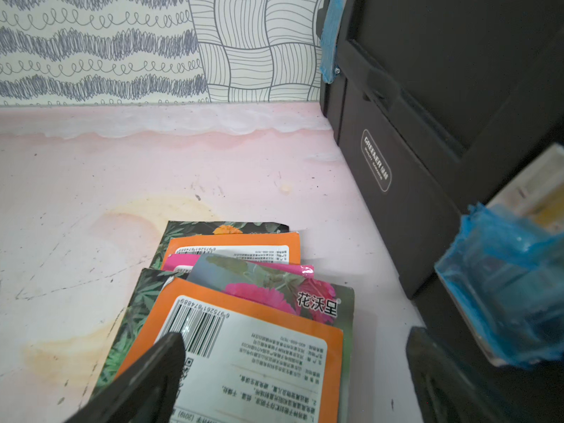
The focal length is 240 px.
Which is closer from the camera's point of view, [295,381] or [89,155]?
[295,381]

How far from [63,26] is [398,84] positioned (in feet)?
1.489

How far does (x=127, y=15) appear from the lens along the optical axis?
334 millimetres

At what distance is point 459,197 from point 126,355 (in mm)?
188

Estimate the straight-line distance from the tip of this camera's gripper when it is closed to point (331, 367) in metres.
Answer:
0.055

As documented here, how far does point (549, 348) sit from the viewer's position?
0.073 meters

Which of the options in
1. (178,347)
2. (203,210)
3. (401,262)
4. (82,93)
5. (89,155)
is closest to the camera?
(178,347)

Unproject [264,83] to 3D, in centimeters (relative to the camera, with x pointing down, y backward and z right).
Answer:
(-20.2, -40.0, -2.9)

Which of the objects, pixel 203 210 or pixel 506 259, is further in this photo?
pixel 203 210

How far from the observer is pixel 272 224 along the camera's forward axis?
0.221 meters

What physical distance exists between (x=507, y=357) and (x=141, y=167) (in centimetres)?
32.4

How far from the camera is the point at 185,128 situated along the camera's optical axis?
0.335 m

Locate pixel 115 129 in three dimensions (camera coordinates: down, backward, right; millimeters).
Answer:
(-105, -333, -226)

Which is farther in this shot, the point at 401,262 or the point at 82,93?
the point at 82,93

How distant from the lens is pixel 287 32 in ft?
1.150

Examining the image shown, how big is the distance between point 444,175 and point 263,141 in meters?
0.236

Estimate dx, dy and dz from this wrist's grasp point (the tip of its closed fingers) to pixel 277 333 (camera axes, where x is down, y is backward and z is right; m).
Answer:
(0.020, -0.050, -0.008)

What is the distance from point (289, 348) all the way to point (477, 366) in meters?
0.097

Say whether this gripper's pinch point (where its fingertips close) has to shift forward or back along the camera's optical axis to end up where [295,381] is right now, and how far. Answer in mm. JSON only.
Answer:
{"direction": "forward", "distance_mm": 36}

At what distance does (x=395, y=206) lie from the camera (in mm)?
177

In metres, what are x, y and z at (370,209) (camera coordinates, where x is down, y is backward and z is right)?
(-0.002, -0.225, 0.086)

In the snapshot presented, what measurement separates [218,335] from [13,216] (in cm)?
23.7

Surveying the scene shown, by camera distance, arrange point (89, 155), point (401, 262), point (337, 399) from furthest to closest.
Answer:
point (89, 155)
point (401, 262)
point (337, 399)

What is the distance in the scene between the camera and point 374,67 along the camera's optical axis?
0.166 metres

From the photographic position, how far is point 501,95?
90mm

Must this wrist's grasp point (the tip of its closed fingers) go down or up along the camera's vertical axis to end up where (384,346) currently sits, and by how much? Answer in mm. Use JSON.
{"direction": "down", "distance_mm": 37}

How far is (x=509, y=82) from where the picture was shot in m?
0.087
